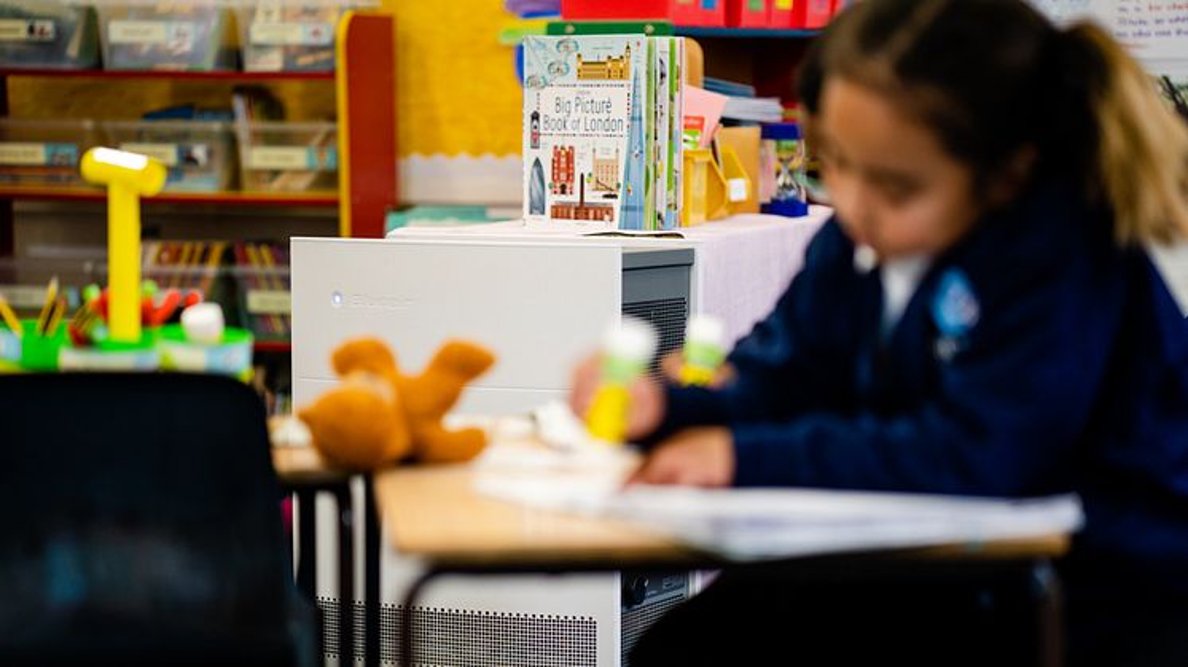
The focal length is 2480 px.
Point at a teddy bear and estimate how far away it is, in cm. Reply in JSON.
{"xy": [395, 406], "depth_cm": 184.7}
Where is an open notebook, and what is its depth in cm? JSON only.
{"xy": [771, 510], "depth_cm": 163.7}
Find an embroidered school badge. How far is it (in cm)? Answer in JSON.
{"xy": [954, 312], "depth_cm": 175.1}
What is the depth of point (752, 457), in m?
1.70
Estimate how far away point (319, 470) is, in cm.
185.3
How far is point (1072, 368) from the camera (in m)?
1.70
